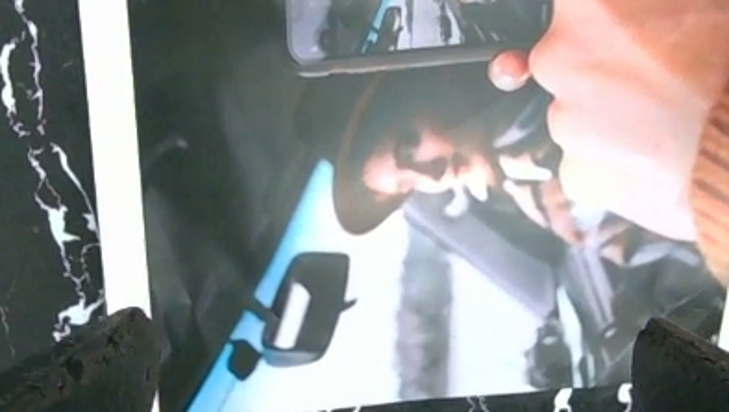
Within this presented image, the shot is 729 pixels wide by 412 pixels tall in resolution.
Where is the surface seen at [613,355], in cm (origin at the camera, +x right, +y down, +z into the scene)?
(12.0, 7.2, 37.7)

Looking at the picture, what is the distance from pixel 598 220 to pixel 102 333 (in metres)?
0.272

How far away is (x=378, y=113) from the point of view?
1.072 ft

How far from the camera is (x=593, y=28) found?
0.330 m

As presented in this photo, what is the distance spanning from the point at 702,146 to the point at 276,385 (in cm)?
21.8

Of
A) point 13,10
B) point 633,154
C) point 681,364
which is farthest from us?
point 633,154

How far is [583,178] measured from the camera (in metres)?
0.349

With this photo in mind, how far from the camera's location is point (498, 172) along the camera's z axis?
34.2 centimetres

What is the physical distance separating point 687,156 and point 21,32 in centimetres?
27.9

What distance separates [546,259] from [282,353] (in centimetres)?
12.5

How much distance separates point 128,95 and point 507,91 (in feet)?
0.495

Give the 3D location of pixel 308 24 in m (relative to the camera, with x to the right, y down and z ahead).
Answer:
(-0.021, -0.070, 0.313)

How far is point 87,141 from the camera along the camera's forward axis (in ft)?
1.040

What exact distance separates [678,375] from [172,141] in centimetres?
23.7

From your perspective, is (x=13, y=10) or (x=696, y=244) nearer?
(x=13, y=10)

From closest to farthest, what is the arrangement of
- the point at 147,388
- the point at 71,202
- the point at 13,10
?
1. the point at 147,388
2. the point at 13,10
3. the point at 71,202

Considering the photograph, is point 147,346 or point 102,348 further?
point 147,346

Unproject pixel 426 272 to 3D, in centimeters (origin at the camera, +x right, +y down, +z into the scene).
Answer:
(2.8, 2.9, 35.1)

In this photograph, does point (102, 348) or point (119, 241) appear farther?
point (119, 241)

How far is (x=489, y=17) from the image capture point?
322 millimetres

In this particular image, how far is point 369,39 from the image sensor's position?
0.318m

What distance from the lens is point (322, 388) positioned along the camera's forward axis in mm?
360

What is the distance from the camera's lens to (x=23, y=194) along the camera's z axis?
12.55 inches
